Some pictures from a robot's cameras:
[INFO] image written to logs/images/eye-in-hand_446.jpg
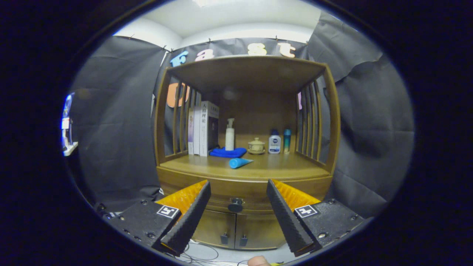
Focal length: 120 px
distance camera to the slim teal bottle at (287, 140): 59.1 centimetres.
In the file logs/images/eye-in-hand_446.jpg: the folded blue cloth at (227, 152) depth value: 51.0 centimetres.
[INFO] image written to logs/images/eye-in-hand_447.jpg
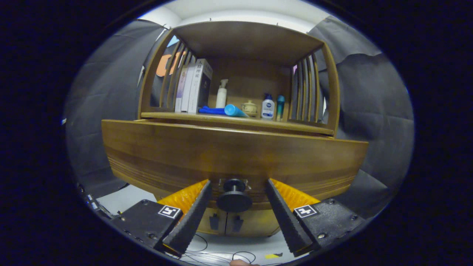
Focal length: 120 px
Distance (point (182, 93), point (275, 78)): 47.5 centimetres.
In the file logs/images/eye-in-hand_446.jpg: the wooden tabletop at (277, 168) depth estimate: 36.0 centimetres.
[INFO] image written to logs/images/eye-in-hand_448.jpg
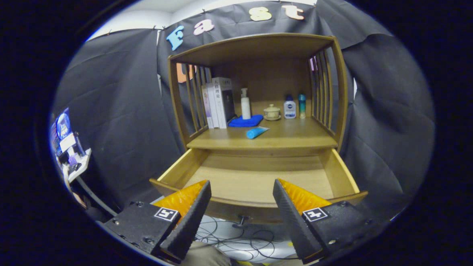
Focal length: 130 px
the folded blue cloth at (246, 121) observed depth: 60.1 centimetres.
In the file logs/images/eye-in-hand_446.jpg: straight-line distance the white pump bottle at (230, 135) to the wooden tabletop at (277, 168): 31.6 centimetres.
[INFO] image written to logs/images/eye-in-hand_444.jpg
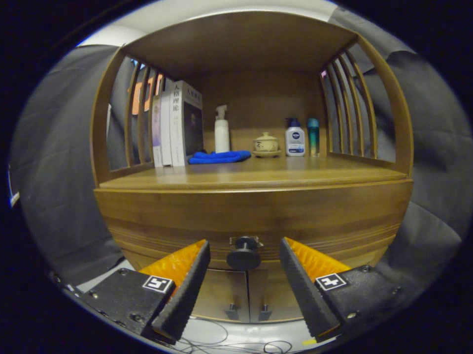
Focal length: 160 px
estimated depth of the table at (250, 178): 20.7 centimetres.
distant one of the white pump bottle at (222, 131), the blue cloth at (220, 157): The white pump bottle.
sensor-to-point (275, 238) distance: 18.6 centimetres.
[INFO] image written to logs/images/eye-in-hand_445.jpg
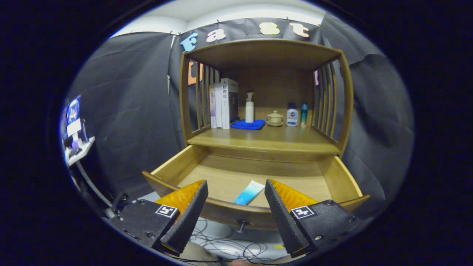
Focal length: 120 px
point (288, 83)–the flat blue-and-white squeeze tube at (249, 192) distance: 62.0 centimetres.
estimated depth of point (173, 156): 120.3 centimetres.
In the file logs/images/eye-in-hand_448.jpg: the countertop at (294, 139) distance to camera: 40.4 centimetres.
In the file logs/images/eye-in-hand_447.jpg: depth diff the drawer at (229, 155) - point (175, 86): -27.0 centimetres.
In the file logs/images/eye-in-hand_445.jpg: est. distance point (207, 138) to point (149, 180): 27.0 centimetres.
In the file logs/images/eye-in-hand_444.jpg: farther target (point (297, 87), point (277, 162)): Point (297, 87).
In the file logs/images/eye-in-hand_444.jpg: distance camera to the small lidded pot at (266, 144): 43.2 centimetres.
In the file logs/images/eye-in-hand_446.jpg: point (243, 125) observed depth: 63.5 centimetres.
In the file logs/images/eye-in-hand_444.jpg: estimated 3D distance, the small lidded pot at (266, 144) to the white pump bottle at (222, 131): 14.2 centimetres.
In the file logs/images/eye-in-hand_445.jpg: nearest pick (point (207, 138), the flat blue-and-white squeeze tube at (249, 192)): The flat blue-and-white squeeze tube at (249, 192).
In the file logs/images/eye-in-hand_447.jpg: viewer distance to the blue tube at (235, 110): 31.1 centimetres.
